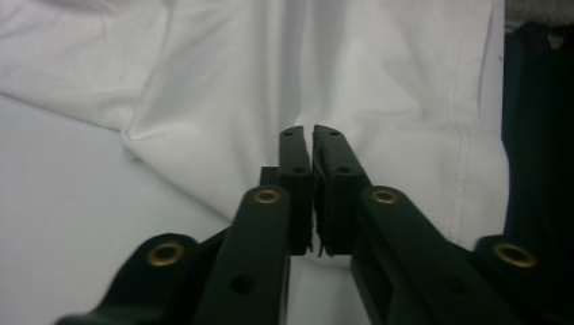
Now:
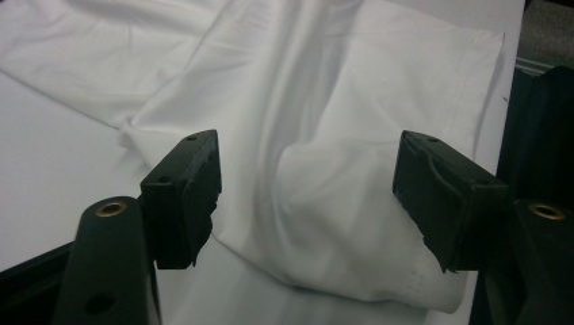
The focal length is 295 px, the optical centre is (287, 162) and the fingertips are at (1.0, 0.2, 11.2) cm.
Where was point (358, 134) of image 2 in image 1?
[370, 105]
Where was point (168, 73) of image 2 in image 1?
[153, 58]
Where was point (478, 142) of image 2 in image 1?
[481, 106]
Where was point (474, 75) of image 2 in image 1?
[468, 38]
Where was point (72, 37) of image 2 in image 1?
[36, 32]
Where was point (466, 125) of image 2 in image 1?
[468, 88]
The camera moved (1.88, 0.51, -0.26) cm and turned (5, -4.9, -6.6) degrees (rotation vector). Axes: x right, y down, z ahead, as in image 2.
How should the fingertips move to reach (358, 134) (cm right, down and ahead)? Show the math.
Same point in image 1: (370, 105)
Lens distortion: small
Without the rotation = (370, 105) rotated by (-5, 4.9, 6.6) degrees = (401, 142)
Disparity in x = 401 − 358 = 43 px
Pixels from centre = 401 − 287 = 114 px
Depth = (focal length × move right − pixels from centre × move ahead) / disparity = (295 × 1.88 − 114 × (-0.26)) / 43 = (554.6 − (-29.64)) / 43 = 584.24 / 43 = 13.6 cm
Right of the camera = (x − centre x) × depth / focal length = (358 − 287) × 13.6 / 295 = 3.3 cm
Down from the camera = (y − centre y) × depth / focal length = (134 − 162) × 13.6 / 295 = -1.3 cm
From the fingertips = (right, down, depth) − fingertips = (3.3, -1.3, 13.6) − (1.0, 0.2, 11.2) = (2.3, -1.5, 2.4) cm
Between the fingers? no
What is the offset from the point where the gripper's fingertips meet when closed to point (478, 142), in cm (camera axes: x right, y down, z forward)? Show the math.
Same point in image 1: (481, 106)
Lens distortion: small
Without the rotation = (481, 106) rotated by (-5, 4.9, 6.6) degrees = (521, 155)
Disparity in x = 521 − 478 = 43 px
Pixels from centre = 521 − 287 = 234 px
Depth = (focal length × move right − pixels from centre × move ahead) / disparity = (295 × 1.88 − 234 × (-0.26)) / 43 = (554.6 − (-60.84)) / 43 = 615.44 / 43 = 14.3 cm
Right of the camera = (x − centre x) × depth / focal length = (478 − 287) × 14.3 / 295 = 9.3 cm
Down from the camera = (y − centre y) × depth / focal length = (142 − 162) × 14.3 / 295 = -1.0 cm
From the fingertips = (right, down, depth) − fingertips = (9.3, -1.0, 14.3) − (1.0, 0.2, 11.2) = (8.3, -1.2, 3.1) cm
Between the fingers? no
